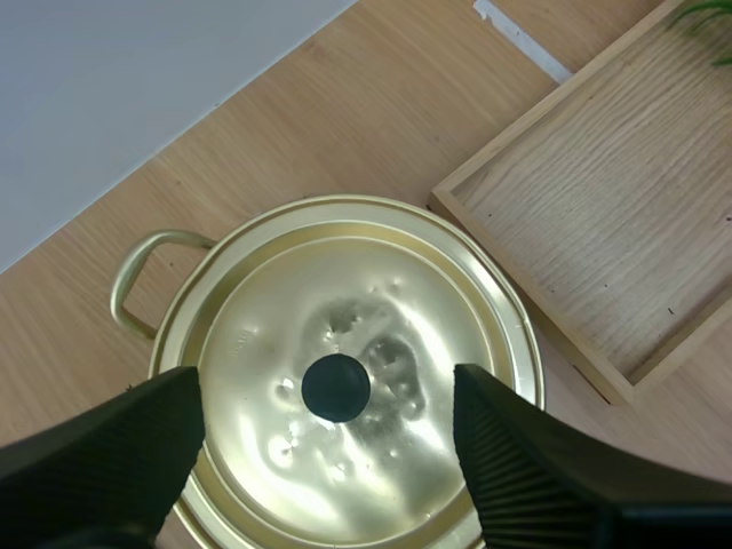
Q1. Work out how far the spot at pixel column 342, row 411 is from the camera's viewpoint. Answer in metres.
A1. 0.182 metres

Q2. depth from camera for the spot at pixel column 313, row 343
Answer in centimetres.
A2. 19.4 centimetres

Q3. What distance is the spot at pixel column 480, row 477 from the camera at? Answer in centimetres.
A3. 9.6 centimetres

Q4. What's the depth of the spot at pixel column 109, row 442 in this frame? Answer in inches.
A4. 3.0 inches

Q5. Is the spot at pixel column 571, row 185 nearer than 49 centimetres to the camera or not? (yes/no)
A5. yes

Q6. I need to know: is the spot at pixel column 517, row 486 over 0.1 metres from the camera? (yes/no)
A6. no

